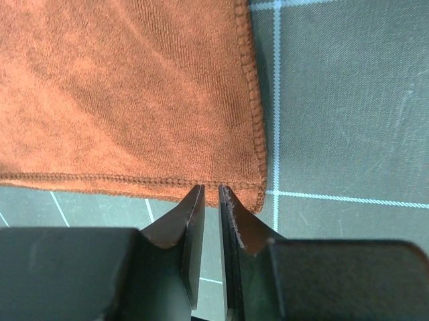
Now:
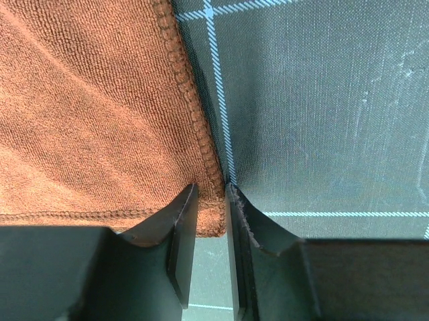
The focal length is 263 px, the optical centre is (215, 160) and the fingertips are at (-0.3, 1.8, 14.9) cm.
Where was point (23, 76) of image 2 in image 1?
[110, 50]
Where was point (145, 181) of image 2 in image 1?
[198, 151]
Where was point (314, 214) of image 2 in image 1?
[348, 199]
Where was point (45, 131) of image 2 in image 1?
[118, 100]
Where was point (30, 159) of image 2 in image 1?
[101, 123]
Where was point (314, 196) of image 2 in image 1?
[350, 181]
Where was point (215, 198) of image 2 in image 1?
[258, 176]
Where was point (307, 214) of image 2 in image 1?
[341, 198]
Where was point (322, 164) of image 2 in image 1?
[362, 150]
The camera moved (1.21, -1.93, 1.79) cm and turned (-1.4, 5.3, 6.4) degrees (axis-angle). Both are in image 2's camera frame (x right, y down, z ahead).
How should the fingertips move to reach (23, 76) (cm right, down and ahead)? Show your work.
Same point in image 1: (110, 50)
Lens distortion: small
Without the rotation = (110, 50) rotated by (1.4, -5.3, -6.4) degrees = (66, 52)
Shift in x = 66 - 23 = 43 px
Pixels from centre = 66 - 215 = -149 px
Depth = (focal length * move right - pixels from centre * move ahead) / shift = (263 * 1.21 - (-149) * 1.79) / 43 = (318.23 - (-266.71)) / 43 = 584.94 / 43 = 13.6 cm
Right of the camera = (x - centre x) * depth / focal length = (23 - 215) * 13.6 / 263 = -9.9 cm
Down from the camera = (y - centre y) * depth / focal length = (76 - 160) * 13.6 / 263 = -4.3 cm
Offset = (right, down, depth) - fingertips = (-9.9, -4.3, 13.6) - (-0.3, 1.8, 14.9) = (-9.6, -6.1, -1.3) cm
If I closed now, would that point be between the fingertips? no
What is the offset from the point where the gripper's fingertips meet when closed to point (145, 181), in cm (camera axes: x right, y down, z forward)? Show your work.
Same point in image 1: (198, 151)
Lens distortion: small
Without the rotation = (198, 151) rotated by (1.4, -5.3, -6.4) degrees = (172, 148)
Shift in y = 148 - 181 = -33 px
Pixels from centre = 148 - 160 = -12 px
Depth = (focal length * move down - pixels from centre * move ahead) / shift = (263 * (-1.93) - (-12) * 1.79) / (-33) = (-507.59 - (-21.48)) / (-33) = -486.11 / (-33) = 14.7 cm
Right of the camera = (x - centre x) * depth / focal length = (145 - 215) * 14.7 / 263 = -3.9 cm
Down from the camera = (y - centre y) * depth / focal length = (181 - 160) * 14.7 / 263 = 1.2 cm
Offset = (right, down, depth) - fingertips = (-3.9, 1.2, 14.7) - (-0.3, 1.8, 14.9) = (-3.6, -0.6, -0.2) cm
If I closed now, would that point be between the fingertips? maybe
